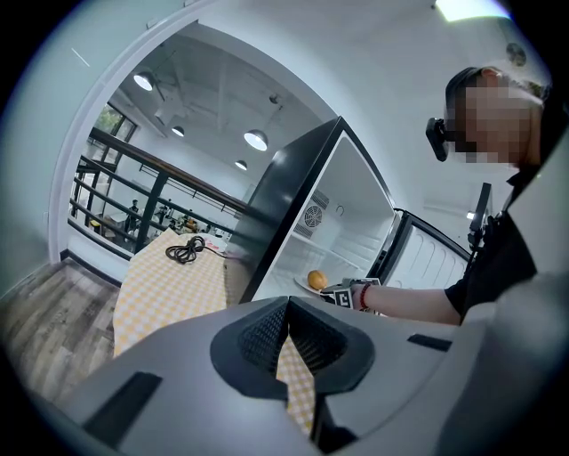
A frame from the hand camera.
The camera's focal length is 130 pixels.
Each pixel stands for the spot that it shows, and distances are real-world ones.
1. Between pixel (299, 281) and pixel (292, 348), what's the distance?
Straight line: 24.7 cm.
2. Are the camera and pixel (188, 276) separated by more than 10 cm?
Yes
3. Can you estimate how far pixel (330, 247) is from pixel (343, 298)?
Best guess: 30.3 cm.
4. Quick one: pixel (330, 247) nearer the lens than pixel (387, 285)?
No
